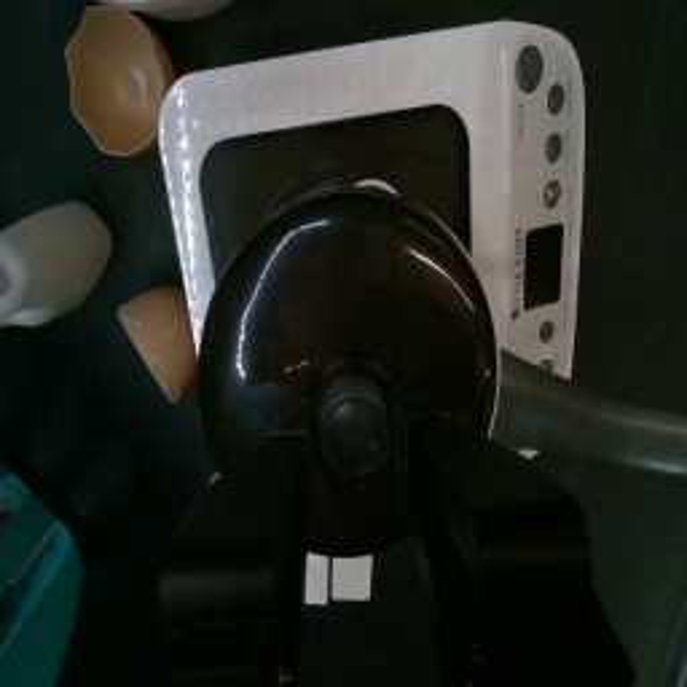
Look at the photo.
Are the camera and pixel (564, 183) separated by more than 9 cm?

yes

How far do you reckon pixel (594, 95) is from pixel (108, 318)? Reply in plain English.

Around 26.6 cm, point to point.

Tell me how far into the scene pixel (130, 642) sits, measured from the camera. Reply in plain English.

Its depth is about 30.3 cm.

